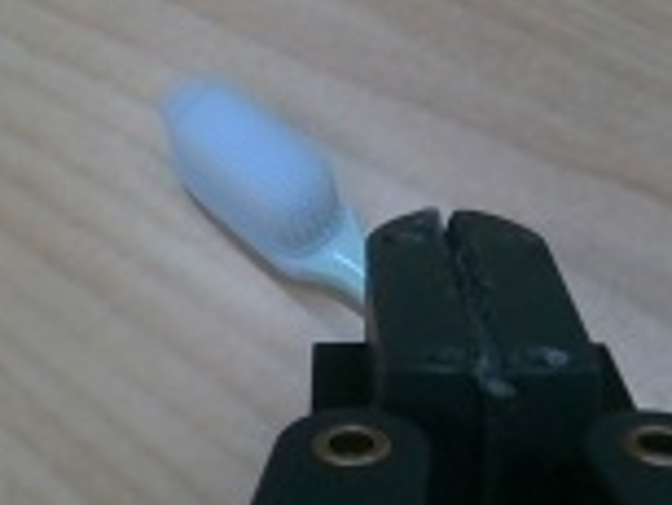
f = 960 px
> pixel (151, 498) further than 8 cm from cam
Yep
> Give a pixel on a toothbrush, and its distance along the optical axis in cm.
(265, 191), 12.2 cm
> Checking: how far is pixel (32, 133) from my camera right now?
Close to 14.0 cm.
